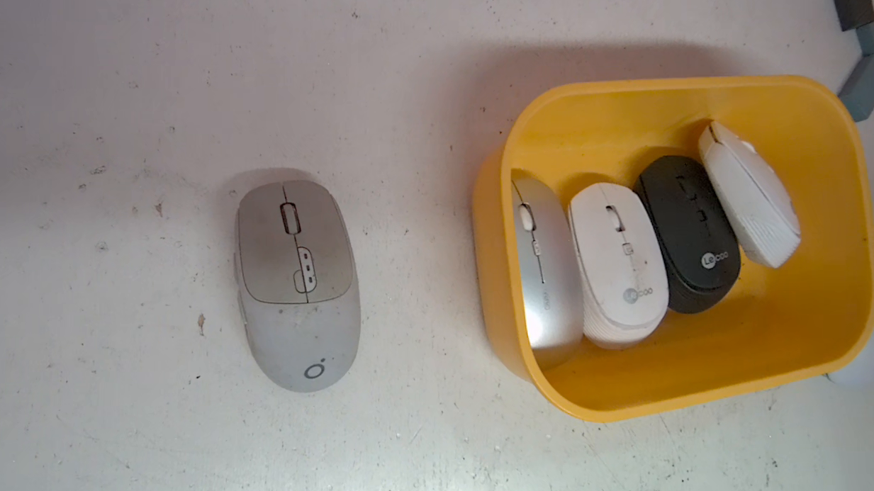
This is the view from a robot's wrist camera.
Q: Could you estimate how far the grey-white mouse seen at (295, 261) is from the camera? A rough figure will do.
A: Maybe 24 centimeters.
Q: Determine whether the grey-white mouse seen at (295, 261) is narrower than 10 centimeters. Write 1 for yes and 0 for no.
A: 1
Q: How broad is the white mouse seen at (612, 226)? A rough figure will do.
A: roughly 5 centimeters
